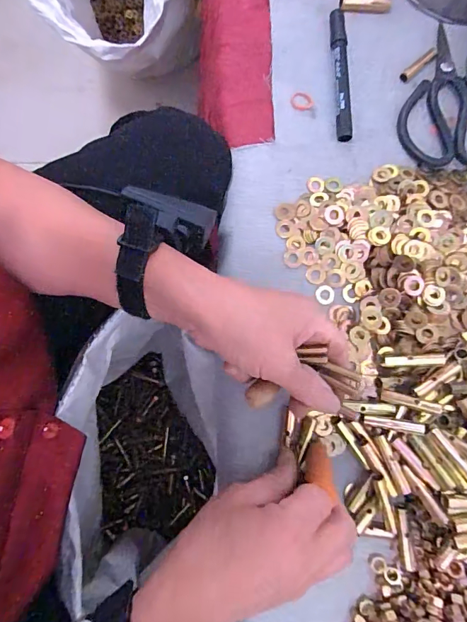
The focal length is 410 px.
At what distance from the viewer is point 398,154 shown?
37.8 cm

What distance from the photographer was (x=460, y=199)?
0.367 m

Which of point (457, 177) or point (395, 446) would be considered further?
point (457, 177)

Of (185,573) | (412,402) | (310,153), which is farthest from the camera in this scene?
(310,153)

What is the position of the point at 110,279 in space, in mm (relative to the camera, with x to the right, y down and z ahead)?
(-87, -25, 279)

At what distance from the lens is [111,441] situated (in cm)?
63.7

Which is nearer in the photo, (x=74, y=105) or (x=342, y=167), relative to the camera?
(x=342, y=167)

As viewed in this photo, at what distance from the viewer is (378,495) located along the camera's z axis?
34.1cm

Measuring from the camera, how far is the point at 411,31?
15.46 inches

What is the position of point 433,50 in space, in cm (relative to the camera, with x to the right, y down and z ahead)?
(19.3, -25.8, 38.9)

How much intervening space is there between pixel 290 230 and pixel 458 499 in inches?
9.30

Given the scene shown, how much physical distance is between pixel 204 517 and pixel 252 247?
0.695 ft

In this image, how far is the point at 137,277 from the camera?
0.272 m

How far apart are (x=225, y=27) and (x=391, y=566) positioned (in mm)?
493

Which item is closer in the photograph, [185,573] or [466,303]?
[185,573]

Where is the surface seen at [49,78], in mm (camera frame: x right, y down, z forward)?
(-370, -470, 755)

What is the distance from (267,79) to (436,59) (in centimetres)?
16.6

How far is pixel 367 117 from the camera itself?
1.245 ft

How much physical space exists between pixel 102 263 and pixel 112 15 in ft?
2.617

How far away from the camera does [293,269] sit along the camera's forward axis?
358 millimetres

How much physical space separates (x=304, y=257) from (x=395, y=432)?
0.157 m

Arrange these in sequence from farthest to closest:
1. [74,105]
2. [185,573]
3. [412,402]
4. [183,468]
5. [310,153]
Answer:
[74,105] → [183,468] → [310,153] → [412,402] → [185,573]

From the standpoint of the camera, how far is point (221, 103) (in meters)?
0.383
